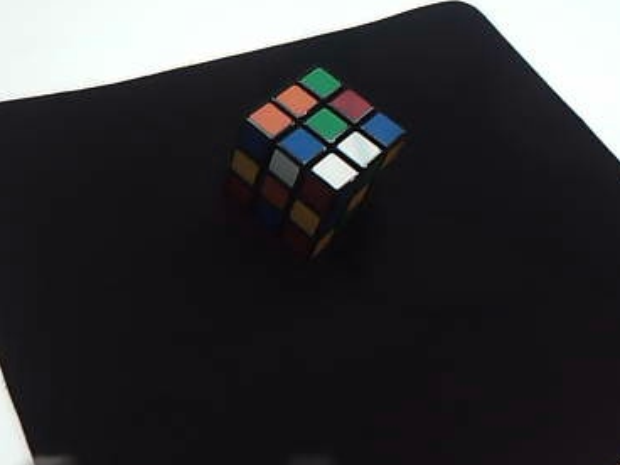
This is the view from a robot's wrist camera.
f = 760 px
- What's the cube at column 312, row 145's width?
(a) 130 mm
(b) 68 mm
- b
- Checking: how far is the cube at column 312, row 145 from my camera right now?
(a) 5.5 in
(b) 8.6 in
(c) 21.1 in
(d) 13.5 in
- d
